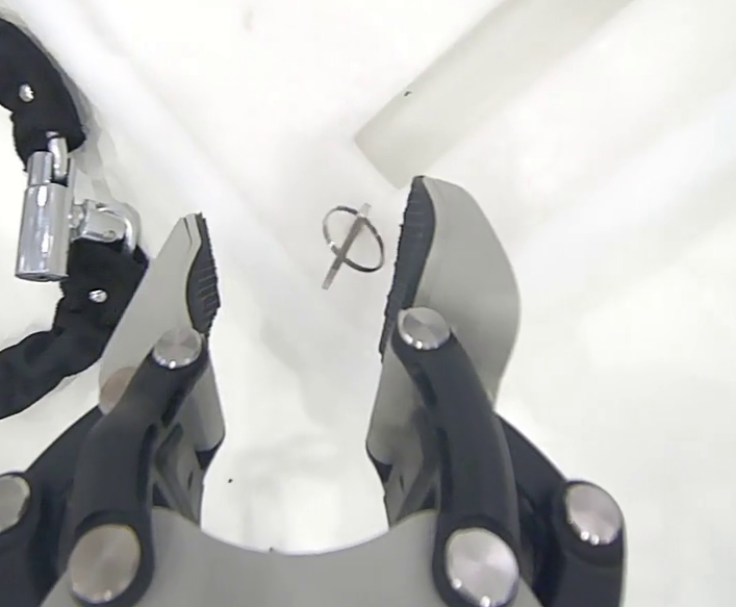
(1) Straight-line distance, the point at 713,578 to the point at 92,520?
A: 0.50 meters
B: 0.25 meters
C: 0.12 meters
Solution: B
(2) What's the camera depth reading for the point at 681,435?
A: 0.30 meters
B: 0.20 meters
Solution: B
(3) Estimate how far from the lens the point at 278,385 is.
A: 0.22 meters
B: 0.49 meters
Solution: A
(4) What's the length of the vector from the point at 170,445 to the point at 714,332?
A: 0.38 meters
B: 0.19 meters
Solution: B
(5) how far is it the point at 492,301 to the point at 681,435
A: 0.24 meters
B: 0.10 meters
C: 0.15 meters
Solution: C
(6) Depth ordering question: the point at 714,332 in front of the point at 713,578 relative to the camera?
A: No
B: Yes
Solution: B
